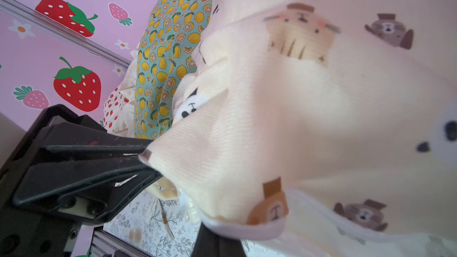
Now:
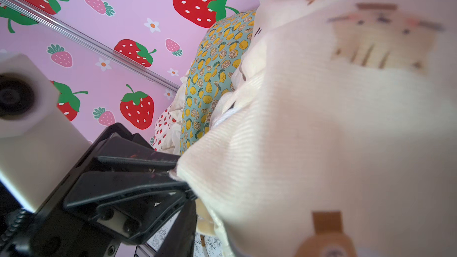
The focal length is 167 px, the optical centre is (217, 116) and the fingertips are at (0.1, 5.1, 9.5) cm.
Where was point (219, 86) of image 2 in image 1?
[174, 62]
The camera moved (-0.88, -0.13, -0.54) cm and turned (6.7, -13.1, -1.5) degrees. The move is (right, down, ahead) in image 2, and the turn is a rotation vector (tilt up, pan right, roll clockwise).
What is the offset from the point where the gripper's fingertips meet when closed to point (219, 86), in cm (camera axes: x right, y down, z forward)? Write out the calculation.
In image 1: (174, 62)
Lens distortion: small
Without the rotation = (174, 62) rotated by (-6.7, 13.1, 1.5) degrees = (215, 84)
Parallax in x = 215 - 219 = -4 px, too small to triangulate
Depth by eye ≈ 33.5 cm
Right of the camera ≈ 0.5 cm
Down from the camera ≈ -5.7 cm
From the fingertips = (right, down, depth) - fingertips = (0.5, -5.7, 33.5) - (0.1, 5.1, 9.5) = (0.4, -10.8, 24.0) cm
Would closing now pinch that exact spot? no
